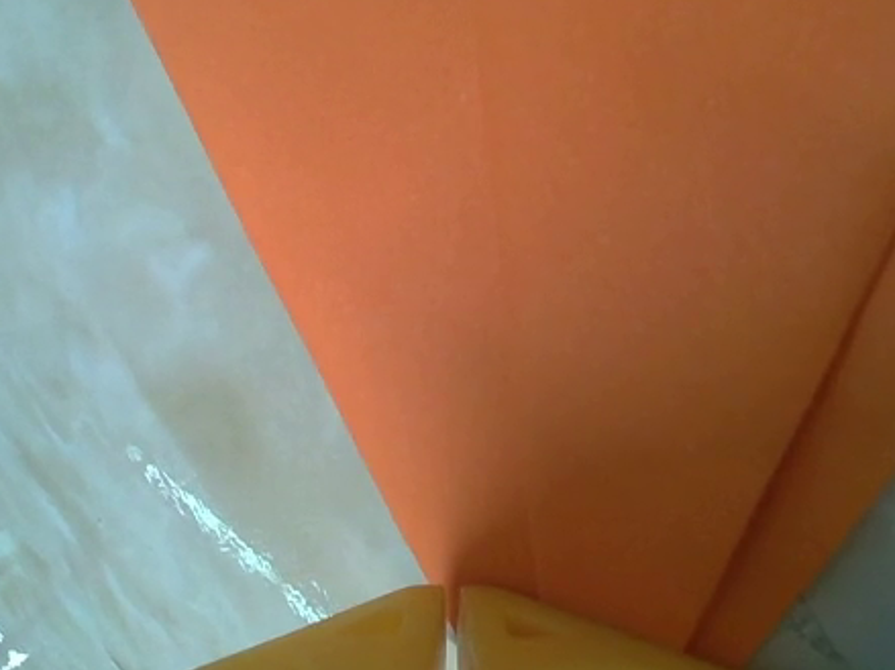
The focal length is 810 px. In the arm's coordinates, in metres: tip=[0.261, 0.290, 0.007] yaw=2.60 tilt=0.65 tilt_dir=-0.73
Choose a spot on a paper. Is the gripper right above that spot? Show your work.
Paper: at (577, 190)
Spot straight below the gripper: (460, 622)
Gap right in the picture ≈ 0.015 m
Gap up in the picture ≈ 0.053 m
Picture right, in the arm's axes = (cos(yaw), sin(yaw)) = (cos(2.60), sin(2.60)) = (-0.857, 0.516)
Picture up, in the arm's axes = (-sin(yaw), cos(yaw)) = (-0.516, -0.857)
Move = gap right × picture right + gap up × picture up = 0.015 × (-0.857, 0.516) + 0.053 × (-0.516, -0.857) = (-0.040, -0.038) m
Goal = tip + move = (0.261, 0.290) + (-0.040, -0.038) = (0.221, 0.252) m
Distance to move = √((-0.040)² + (-0.038)²) = 0.055 m
Lined up (within 0.02 m)? 0.055 ≥ 0.02, so no
